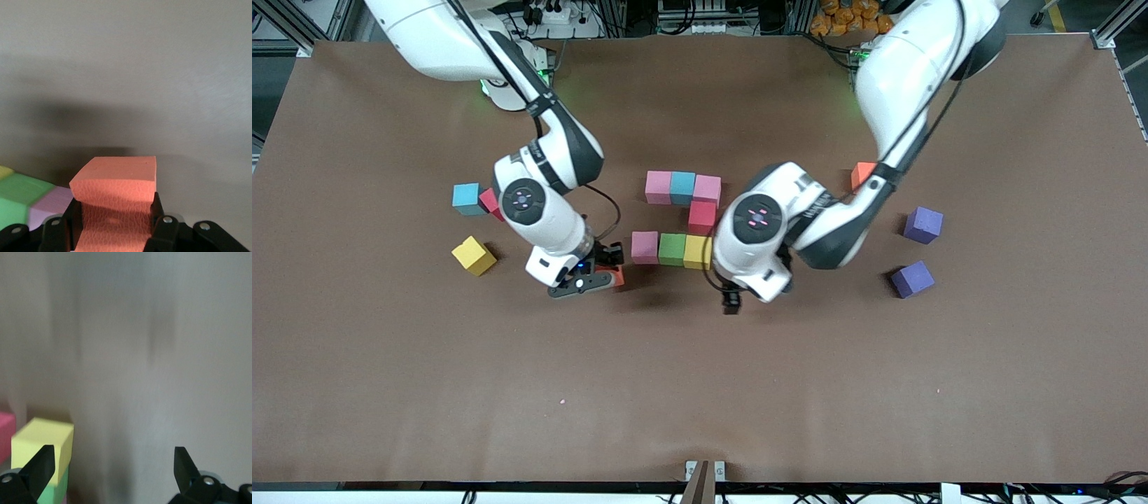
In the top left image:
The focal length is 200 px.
Q: Does the surface at 122,201 appear deeper in the image than the surface at 105,118? Write 1 for yes and 0 for no.
A: 0
Q: Range to the orange block at pixel 116,201?
A: About 14.0 cm.
Q: Say whether the surface at 48,220 sits closer to the lens than the surface at 27,21 does. Write 1 for yes and 0 for no.
A: 1
Q: Report the depth value at the surface at 147,193.
A: About 13.7 cm.
Q: Estimate the camera's range to the surface at 102,10.
A: About 23.4 cm.
Q: Give the depth of the surface at 148,103 relative to the camera.
A: About 23.8 cm.
